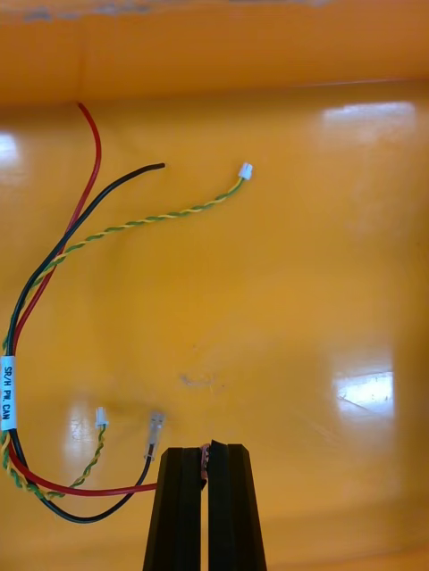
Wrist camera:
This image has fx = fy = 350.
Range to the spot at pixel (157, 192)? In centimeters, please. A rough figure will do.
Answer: The spot at pixel (157, 192) is at a depth of 14 cm.
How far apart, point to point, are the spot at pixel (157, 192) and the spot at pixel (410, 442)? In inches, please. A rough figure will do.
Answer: A straight line from the spot at pixel (157, 192) to the spot at pixel (410, 442) would be 8 in long.
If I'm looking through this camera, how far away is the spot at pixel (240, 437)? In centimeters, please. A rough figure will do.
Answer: The distance between the lens and the spot at pixel (240, 437) is 18 cm.
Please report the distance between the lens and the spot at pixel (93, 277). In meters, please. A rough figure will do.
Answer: The estimated depth of the spot at pixel (93, 277) from the camera is 0.15 m.
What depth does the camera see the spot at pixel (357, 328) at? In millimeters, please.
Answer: Relative to the camera, the spot at pixel (357, 328) sits at a depth of 172 mm.
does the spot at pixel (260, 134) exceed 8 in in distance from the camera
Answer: nope
